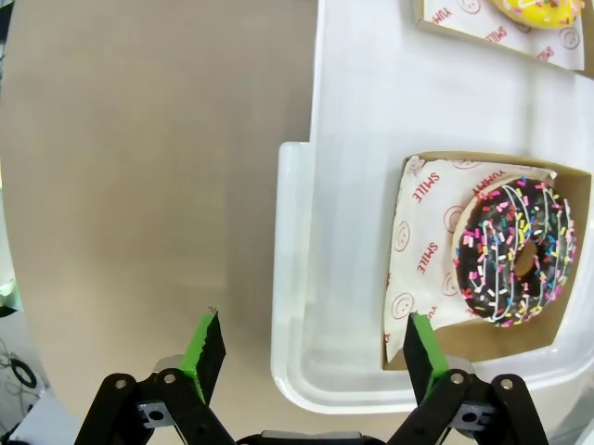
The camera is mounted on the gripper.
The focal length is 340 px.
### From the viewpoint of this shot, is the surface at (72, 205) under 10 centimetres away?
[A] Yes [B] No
B

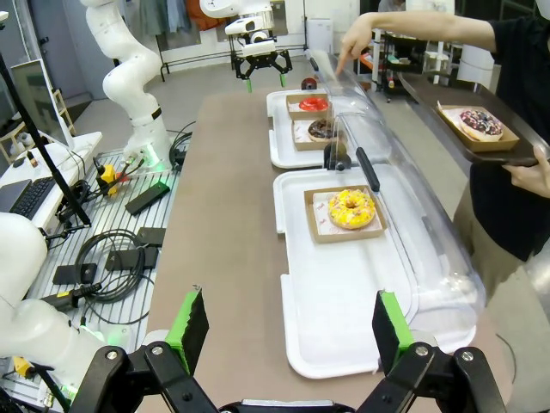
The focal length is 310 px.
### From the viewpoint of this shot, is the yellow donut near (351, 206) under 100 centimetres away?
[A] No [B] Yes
B

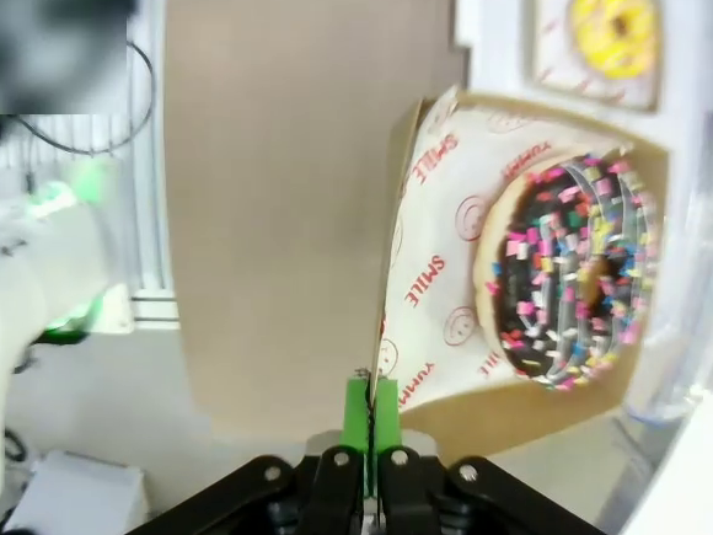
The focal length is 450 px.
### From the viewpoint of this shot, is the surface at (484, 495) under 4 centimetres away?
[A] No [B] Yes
A

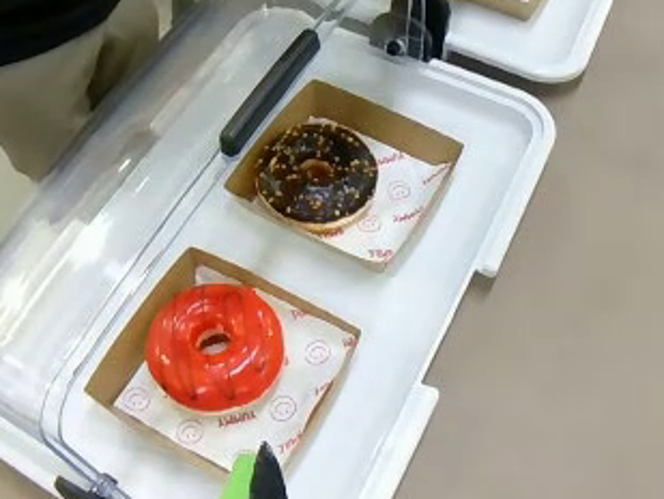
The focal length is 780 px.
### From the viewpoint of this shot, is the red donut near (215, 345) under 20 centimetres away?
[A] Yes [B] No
B

